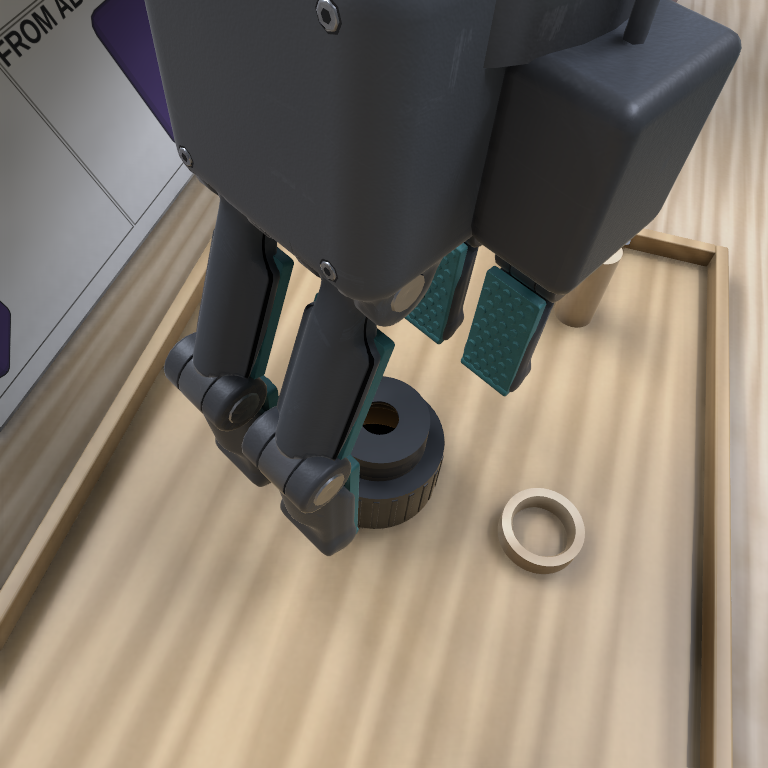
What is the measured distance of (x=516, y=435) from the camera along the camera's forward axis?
0.278m

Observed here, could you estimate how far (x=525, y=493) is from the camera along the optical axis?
25.5 cm

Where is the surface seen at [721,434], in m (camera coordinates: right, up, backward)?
(0.131, -0.020, -0.272)

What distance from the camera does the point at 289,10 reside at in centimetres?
8.5

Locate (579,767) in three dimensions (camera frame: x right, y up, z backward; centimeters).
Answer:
(5.9, -11.6, -21.3)

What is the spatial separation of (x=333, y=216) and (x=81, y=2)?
0.890 ft

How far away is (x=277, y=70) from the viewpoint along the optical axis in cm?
9.3

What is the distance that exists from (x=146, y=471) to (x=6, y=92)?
0.516ft

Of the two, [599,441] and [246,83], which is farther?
[599,441]

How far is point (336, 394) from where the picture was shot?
0.143m

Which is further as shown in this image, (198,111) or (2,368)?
(2,368)

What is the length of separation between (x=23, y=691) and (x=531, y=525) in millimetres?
175

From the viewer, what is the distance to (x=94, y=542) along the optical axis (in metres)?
0.244

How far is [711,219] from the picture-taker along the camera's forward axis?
36.6cm

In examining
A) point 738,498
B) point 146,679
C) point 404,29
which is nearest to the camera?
point 404,29

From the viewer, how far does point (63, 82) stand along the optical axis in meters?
0.294

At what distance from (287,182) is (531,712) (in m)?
0.186

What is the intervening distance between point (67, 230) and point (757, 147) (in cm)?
37.0

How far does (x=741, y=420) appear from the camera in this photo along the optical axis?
0.971 ft

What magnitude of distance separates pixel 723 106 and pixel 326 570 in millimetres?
370

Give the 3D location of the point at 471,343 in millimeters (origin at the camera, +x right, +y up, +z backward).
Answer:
(29, 13, -232)

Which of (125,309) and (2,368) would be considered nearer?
(2,368)

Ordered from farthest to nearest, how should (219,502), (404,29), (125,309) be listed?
1. (125,309)
2. (219,502)
3. (404,29)
